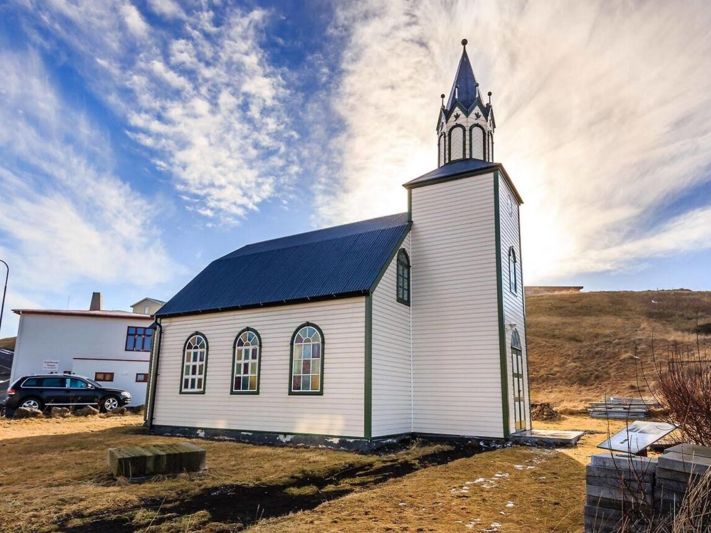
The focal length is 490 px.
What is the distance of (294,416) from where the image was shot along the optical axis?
13531 millimetres

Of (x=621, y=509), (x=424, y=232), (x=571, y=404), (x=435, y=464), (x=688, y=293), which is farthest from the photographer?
(x=688, y=293)

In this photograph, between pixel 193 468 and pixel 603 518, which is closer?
pixel 603 518

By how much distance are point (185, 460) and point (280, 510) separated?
10.6 ft

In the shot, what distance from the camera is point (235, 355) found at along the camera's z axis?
15374 mm

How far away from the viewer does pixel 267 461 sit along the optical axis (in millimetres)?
10672

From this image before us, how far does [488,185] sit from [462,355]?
5164 millimetres

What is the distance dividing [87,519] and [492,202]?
12.2m

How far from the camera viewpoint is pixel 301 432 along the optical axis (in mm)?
13319

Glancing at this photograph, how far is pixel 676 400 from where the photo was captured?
250 inches

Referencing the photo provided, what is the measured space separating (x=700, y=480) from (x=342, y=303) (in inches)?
394

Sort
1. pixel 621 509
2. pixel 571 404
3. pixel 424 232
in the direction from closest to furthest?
pixel 621 509
pixel 424 232
pixel 571 404

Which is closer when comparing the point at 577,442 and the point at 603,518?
the point at 603,518

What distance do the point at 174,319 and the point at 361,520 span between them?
1308cm

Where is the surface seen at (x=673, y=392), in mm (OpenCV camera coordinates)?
(4366, 1723, 6485)

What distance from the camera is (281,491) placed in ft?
26.1

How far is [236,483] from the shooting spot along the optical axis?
8520 millimetres

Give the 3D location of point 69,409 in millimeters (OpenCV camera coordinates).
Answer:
(-12010, 6045, 21034)

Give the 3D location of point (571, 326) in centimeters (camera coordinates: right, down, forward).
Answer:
(1895, 527, 4177)

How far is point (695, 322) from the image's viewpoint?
132ft

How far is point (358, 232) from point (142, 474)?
9903 mm

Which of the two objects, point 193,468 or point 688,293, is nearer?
point 193,468

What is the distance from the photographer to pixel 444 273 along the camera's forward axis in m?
14.9
